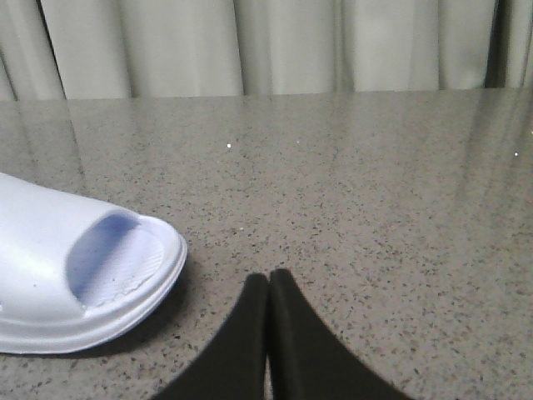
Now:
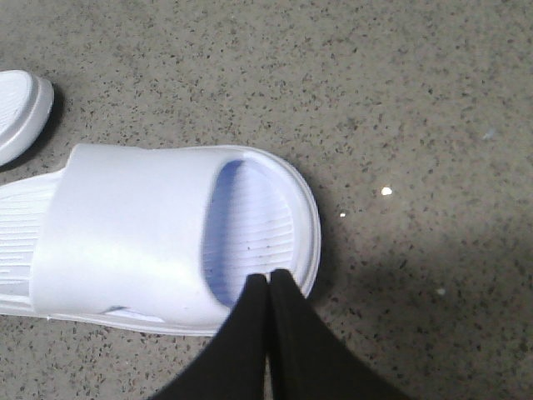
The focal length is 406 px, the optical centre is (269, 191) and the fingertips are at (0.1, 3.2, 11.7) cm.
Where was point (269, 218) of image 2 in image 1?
[143, 259]
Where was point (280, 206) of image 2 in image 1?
[157, 250]
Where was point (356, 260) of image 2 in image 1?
[207, 311]
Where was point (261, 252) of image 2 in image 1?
[124, 281]
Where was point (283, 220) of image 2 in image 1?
[154, 258]
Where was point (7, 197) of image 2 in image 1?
out of view
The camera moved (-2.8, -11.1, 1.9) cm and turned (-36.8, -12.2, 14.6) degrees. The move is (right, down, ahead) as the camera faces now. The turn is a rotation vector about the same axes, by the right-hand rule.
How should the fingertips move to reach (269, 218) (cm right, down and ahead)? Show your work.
In image 1: (143, 259)
Lens distortion: small
Corrected for the turn = (143, 259) rotated by (36.8, 12.2, -14.6) degrees = (215, 8)
Parallax in y = 8 - 218 = -210 px
Pixels from centre = 8 - 191 = -183 px
Depth = (focal length * move down - pixels from centre * move ahead) / parallax = (406 * (-11.1) - (-183) * 1.9) / (-210) = (-4506.6 - (-347.7)) / (-210) = -4158.9 / (-210) = 19.8 cm
Right of the camera = (x - centre x) * depth / focal length = (269 - 269) * 19.8 / 406 = 0.0 cm
Down from the camera = (y - centre y) * depth / focal length = (218 - 191) * 19.8 / 406 = 1.3 cm
Offset = (right, down, depth) - fingertips = (0.0, 1.3, 19.8) - (0.1, 3.2, 11.7) = (-0.1, -1.9, 8.1) cm
Is that point where the fingertips would close? no
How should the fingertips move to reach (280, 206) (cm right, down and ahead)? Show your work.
In image 1: (157, 250)
Lens distortion: small
Corrected for the turn = (157, 250) rotated by (36.8, 12.2, -14.6) degrees = (225, -6)
Parallax in y = -6 - 206 = -212 px
Pixels from centre = -6 - 191 = -197 px
Depth = (focal length * move down - pixels from centre * move ahead) / parallax = (406 * (-11.1) - (-197) * 1.9) / (-212) = (-4506.6 - (-374.3)) / (-212) = -4132.3 / (-212) = 19.5 cm
Right of the camera = (x - centre x) * depth / focal length = (280 - 269) * 19.5 / 406 = 0.5 cm
Down from the camera = (y - centre y) * depth / focal length = (206 - 191) * 19.5 / 406 = 0.7 cm
Offset = (right, down, depth) - fingertips = (0.5, 0.7, 19.5) - (0.1, 3.2, 11.7) = (0.4, -2.5, 7.8) cm
Is that point where the fingertips would close? no
